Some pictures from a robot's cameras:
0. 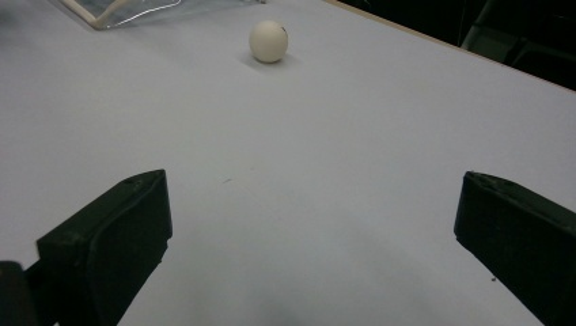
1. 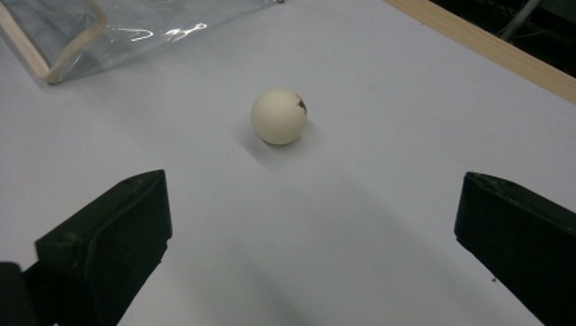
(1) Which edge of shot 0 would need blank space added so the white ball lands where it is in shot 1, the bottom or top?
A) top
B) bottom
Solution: A)
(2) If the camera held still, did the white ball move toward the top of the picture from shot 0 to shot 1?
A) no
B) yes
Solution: A)
